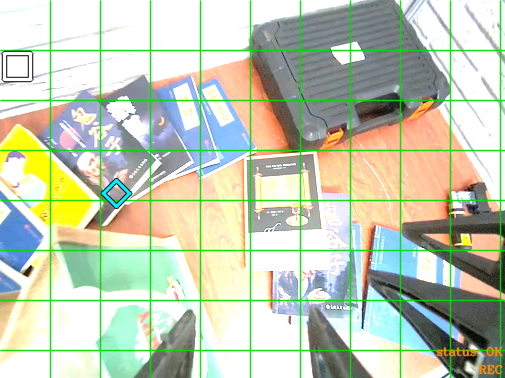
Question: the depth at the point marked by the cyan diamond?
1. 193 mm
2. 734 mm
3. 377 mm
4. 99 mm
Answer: 3. 377 mm

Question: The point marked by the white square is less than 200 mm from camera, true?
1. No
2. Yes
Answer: 1. No

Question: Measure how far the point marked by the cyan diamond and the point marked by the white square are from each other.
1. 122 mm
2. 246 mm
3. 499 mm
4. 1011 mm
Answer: 2. 246 mm

